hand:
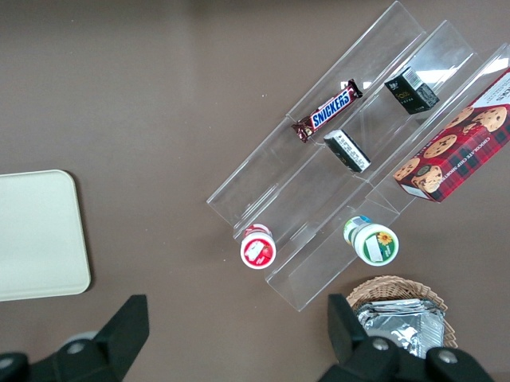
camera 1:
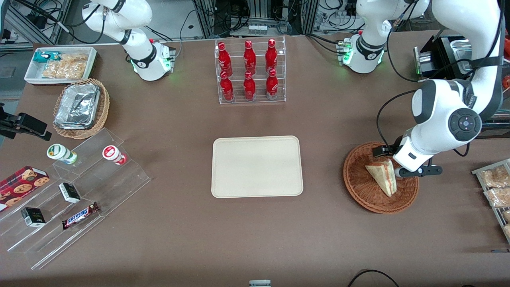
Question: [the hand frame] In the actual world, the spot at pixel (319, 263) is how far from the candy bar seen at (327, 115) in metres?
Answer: 0.267

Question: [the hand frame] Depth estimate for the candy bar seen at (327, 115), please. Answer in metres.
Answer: 0.515

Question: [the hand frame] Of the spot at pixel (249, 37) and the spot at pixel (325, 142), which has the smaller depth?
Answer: spot at pixel (325, 142)

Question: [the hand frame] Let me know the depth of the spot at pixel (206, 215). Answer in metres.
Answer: 0.628

